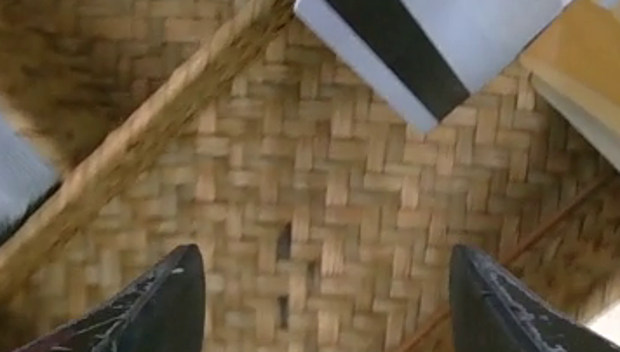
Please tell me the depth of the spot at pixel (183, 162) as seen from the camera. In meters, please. About 0.233m.
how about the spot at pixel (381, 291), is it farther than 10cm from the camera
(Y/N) Y.
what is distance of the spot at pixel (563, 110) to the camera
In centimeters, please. About 19.3cm.
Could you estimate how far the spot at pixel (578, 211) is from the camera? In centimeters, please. About 21.8cm.
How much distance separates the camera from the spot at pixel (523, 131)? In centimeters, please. About 22.2cm.
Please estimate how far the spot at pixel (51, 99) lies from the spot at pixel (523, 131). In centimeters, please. About 13.3cm.
